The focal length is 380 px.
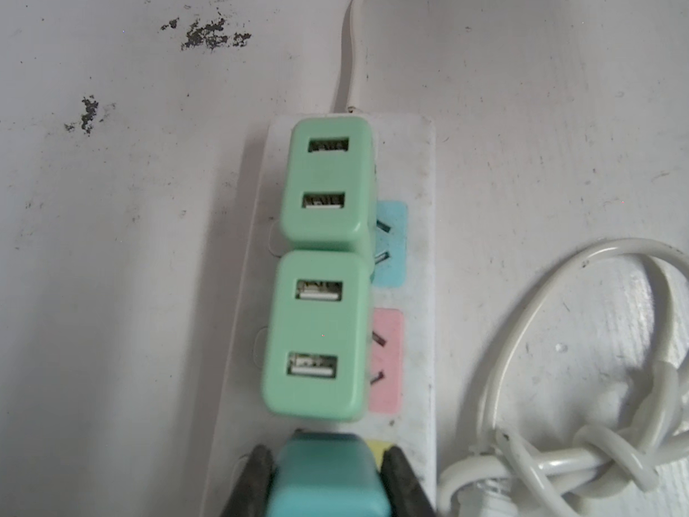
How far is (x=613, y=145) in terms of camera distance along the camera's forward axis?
0.608 feet

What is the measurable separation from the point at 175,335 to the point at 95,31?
0.732 ft

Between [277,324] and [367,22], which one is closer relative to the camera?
[277,324]

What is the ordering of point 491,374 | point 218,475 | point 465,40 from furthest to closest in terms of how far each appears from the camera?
point 465,40, point 491,374, point 218,475

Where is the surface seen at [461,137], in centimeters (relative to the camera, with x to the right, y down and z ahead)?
(6.0, -5.8, 19.6)

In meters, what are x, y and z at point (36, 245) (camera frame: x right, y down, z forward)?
(-0.175, -0.007, 0.205)

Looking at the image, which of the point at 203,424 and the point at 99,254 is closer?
the point at 203,424

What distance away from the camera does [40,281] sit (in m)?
0.198

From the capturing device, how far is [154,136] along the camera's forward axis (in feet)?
0.720

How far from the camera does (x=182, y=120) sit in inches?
8.69

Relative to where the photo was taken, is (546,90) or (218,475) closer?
(218,475)

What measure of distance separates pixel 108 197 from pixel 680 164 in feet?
0.954

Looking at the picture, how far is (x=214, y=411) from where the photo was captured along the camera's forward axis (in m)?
0.167

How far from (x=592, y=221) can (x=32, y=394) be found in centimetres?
27.5

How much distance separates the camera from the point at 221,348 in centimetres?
17.6

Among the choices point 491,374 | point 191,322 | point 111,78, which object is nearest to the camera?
point 491,374

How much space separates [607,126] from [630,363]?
0.346ft

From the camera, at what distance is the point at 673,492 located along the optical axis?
0.142 meters

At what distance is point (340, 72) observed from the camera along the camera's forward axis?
218 millimetres

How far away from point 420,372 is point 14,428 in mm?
192

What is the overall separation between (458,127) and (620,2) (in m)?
0.115

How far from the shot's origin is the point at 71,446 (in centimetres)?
16.9

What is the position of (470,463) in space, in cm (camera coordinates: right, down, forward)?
(4.2, 6.4, 13.1)
